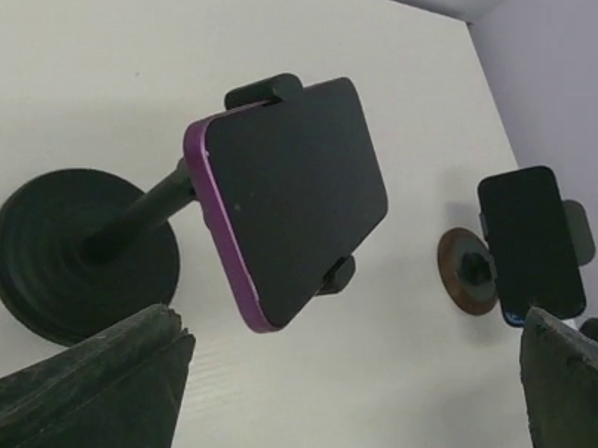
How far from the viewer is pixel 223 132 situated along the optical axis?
0.20 m

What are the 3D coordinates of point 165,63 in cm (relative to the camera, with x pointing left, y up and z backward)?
(10.0, 12.2, -50.6)

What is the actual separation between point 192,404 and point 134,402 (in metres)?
0.31

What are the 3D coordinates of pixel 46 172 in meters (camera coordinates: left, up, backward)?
(0.154, 0.031, -0.418)

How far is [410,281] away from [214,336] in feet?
0.72

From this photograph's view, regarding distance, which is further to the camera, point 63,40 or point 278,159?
point 63,40

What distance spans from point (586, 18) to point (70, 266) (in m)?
0.68

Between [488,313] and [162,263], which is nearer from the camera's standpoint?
[162,263]

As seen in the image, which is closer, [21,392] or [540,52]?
[21,392]

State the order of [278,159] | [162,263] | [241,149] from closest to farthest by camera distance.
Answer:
[241,149]
[278,159]
[162,263]

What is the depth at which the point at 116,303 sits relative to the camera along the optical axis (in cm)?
39.9

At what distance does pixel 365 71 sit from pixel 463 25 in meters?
0.25

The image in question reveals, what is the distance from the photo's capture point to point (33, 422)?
0.09 meters

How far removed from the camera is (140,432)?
0.12m

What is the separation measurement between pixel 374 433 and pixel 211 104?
0.952 ft

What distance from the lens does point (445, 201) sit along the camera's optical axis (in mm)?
674

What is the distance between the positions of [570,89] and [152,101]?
0.55m

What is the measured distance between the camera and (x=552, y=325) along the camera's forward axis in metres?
0.12

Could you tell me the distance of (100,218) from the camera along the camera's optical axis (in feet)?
1.34

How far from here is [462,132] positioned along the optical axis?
742 mm

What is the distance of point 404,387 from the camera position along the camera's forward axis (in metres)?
0.54

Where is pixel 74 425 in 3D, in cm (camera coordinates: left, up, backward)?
(3.3, -3.0, -9.8)

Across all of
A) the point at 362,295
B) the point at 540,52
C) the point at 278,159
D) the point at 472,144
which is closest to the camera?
the point at 278,159
